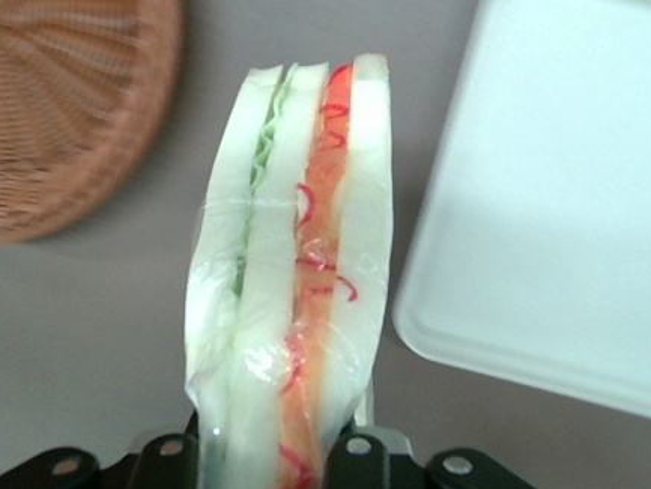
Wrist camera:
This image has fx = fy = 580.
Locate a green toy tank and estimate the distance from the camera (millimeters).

not in the image

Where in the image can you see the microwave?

no microwave visible

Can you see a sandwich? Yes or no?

yes

